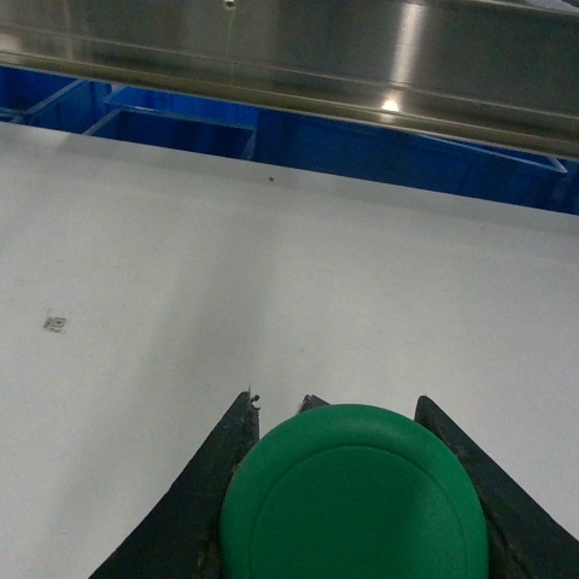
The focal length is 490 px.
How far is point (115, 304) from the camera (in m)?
0.35
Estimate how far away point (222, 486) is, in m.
0.07
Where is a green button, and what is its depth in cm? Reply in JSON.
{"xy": [355, 496], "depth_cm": 6.6}
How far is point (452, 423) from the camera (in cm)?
8.7
